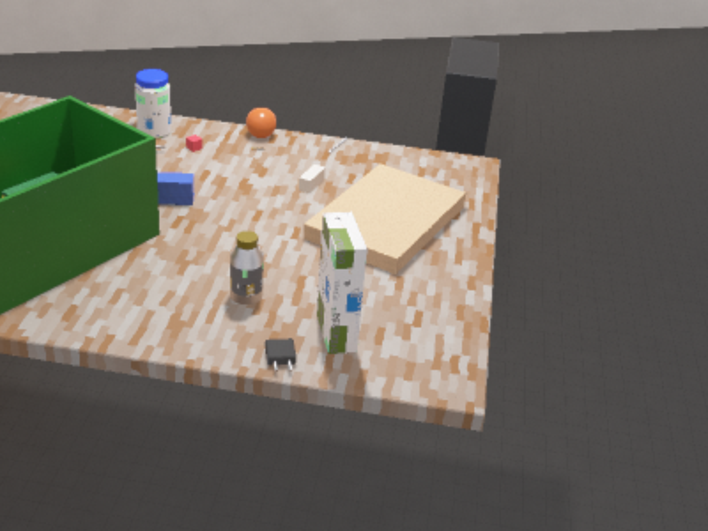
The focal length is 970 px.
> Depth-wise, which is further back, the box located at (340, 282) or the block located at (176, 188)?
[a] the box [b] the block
b
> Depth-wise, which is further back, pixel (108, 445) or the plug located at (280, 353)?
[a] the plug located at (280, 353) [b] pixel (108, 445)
b
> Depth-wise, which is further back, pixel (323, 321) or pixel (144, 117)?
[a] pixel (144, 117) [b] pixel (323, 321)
a
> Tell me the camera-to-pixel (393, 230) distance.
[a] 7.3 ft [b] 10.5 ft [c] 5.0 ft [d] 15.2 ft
c
